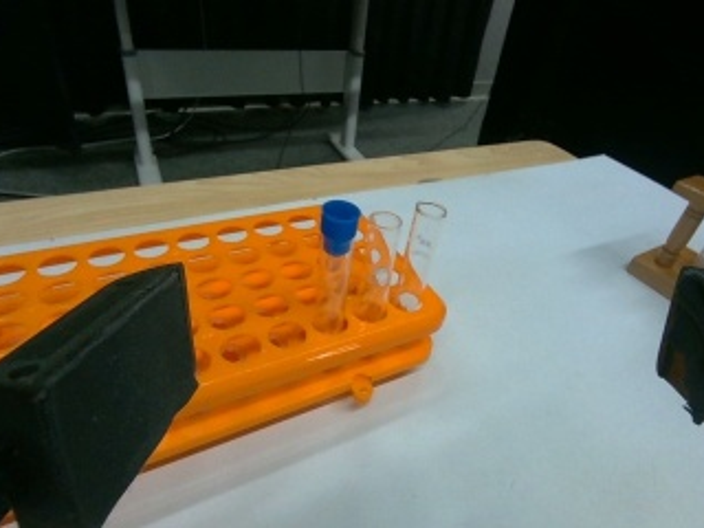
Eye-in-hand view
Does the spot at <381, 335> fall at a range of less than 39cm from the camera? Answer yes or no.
yes
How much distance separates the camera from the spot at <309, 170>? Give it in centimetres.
51cm
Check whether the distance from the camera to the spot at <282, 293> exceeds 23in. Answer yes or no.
no
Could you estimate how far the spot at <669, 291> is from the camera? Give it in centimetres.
36cm
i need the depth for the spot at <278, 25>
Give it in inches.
75in
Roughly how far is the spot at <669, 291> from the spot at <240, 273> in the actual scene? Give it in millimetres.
326mm
